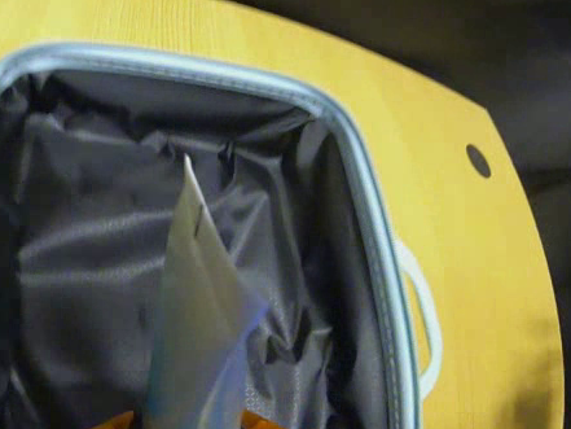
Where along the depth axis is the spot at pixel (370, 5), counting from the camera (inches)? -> I'd estimate 16.0in.
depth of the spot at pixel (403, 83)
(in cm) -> Around 49.3cm.
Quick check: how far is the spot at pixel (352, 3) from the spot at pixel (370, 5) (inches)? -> About 0.9in, straight-line.
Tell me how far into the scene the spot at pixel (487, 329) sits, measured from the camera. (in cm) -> The camera is 37.9cm from the spot at pixel (487, 329).
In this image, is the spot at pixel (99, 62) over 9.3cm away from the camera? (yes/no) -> yes
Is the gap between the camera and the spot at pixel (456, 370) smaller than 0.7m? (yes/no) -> yes
